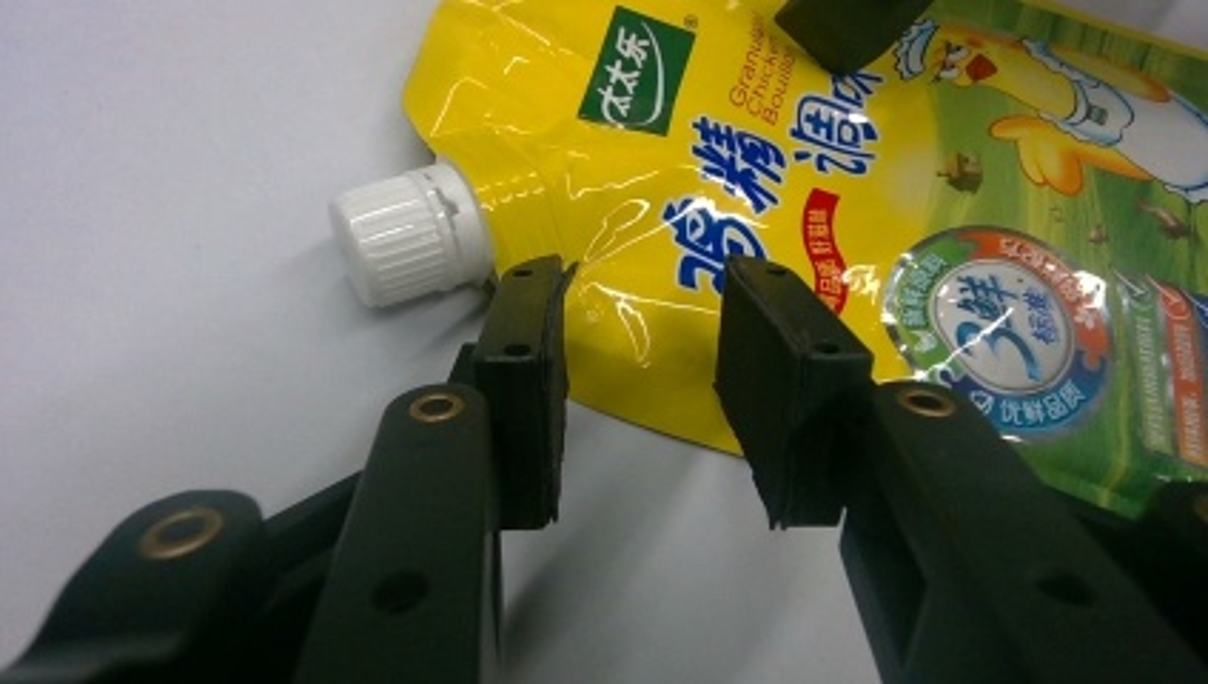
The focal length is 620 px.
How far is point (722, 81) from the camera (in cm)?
13.4
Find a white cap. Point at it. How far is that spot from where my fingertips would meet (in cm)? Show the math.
Where the fingertips would meet: at (631, 316), depth ≈ 10.8 cm
White cap: at (411, 232), depth ≈ 10.4 cm
Forward = object depth - fingertip depth = 10.4 - 10.8 = -0.4 cm
Right of the fingertips ≈ -3.7 cm
Down from the fingertips ≈ -1.4 cm
Distance = √(forward² + right² + down²) = √((-0.4)² + (-3.7)² + (-1.4)²) = 4.0 cm
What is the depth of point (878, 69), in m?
0.141
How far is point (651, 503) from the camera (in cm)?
10.4
